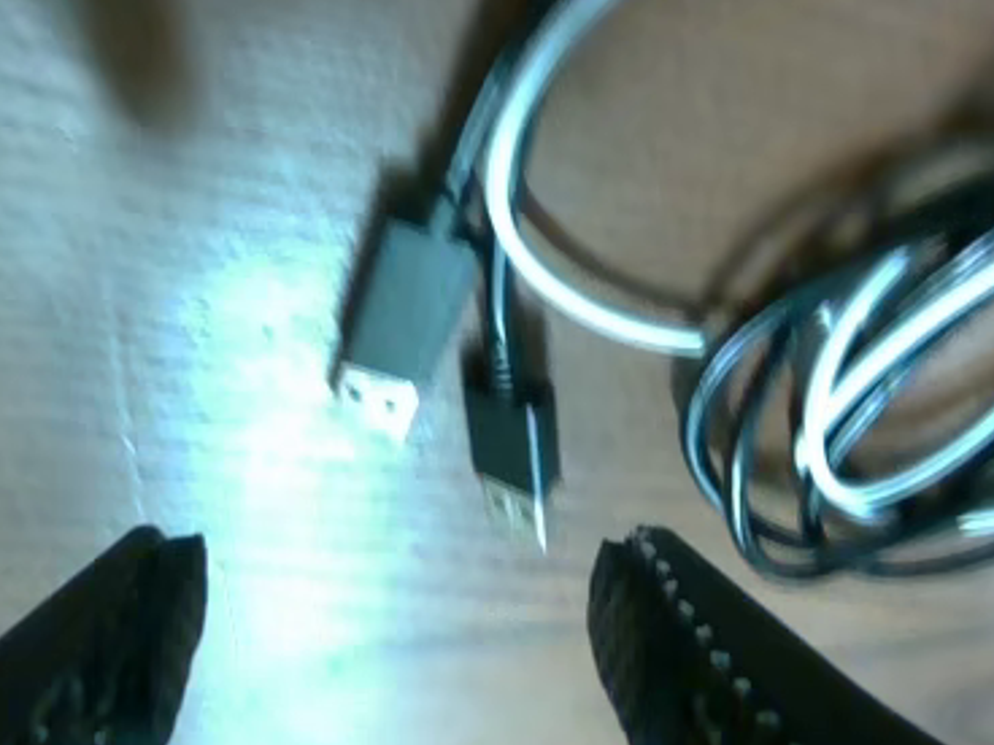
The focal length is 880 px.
**Camera-to-plug near column 417, row 276 range?**
approximately 13 cm

